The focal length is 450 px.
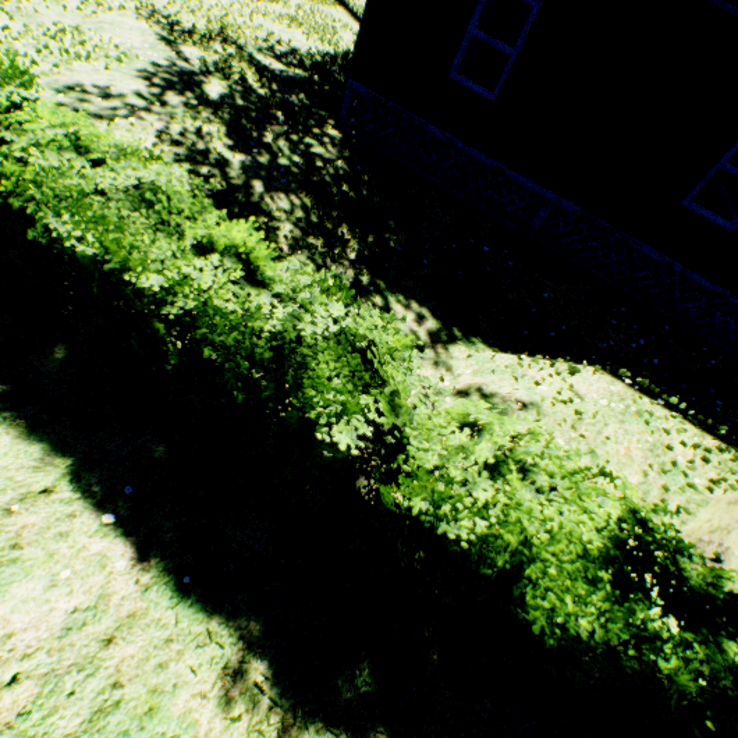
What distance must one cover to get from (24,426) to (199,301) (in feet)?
6.97

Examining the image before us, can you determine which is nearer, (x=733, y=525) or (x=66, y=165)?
(x=66, y=165)

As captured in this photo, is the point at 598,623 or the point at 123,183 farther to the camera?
the point at 123,183

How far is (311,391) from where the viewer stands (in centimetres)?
295

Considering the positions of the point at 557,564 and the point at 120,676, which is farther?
the point at 120,676

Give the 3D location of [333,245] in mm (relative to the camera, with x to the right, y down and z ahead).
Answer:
(-574, -2004, 7230)

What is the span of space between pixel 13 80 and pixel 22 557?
4.37 meters

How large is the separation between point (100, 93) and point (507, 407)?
875 centimetres

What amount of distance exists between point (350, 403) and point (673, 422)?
5.58 metres

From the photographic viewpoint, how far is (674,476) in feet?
18.2

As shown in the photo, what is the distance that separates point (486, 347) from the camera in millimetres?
6811

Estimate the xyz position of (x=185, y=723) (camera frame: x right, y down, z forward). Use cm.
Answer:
(-120, 232, 292)

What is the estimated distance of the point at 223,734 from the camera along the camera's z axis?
117 inches

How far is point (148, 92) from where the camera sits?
27.9ft

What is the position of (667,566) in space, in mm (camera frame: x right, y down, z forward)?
(2081, 1370, 3106)

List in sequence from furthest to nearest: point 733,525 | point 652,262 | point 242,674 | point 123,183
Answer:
point 652,262
point 733,525
point 123,183
point 242,674

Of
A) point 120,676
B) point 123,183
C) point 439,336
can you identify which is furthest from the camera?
point 439,336

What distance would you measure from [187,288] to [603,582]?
3501mm

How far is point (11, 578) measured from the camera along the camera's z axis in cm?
303

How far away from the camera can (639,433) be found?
5.89 m

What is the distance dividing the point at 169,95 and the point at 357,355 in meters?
8.38

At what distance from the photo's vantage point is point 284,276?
358cm

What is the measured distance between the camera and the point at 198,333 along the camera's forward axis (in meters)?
3.25
